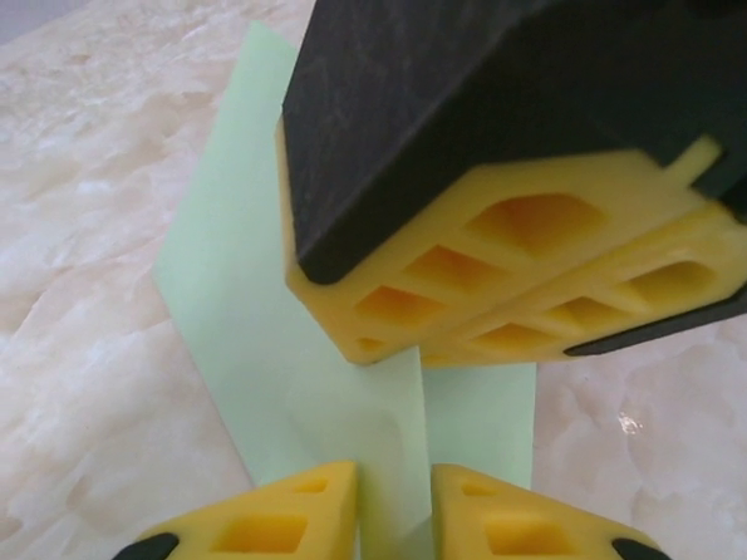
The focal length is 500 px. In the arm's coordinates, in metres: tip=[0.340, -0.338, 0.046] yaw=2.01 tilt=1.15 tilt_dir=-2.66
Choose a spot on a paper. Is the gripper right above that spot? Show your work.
Paper: at (231, 327)
Spot straight below the gripper: (396, 485)
Error right in the image ≈ -0.054 m
Error up in the image ≈ 0.060 m
Image right, in the arm's axes = (cos(yaw), sin(yaw)) = (cos(2.01), sin(2.01)) = (-0.425, 0.905)
Image up, in the arm's axes = (-sin(yaw), cos(yaw)) = (-0.905, -0.425)
Move = error right × image right + error up × image up = -0.054 × (-0.425, 0.905) + 0.060 × (-0.905, -0.425) = (-0.031, -0.074) m
Goal = tip + move = (0.340, -0.338) + (-0.031, -0.074) = (0.309, -0.412) m
Distance to move = √((-0.031)² + (-0.074)²) = 0.080 m
Lined up (within 0.02 m)? 0.080 ≥ 0.02, so no
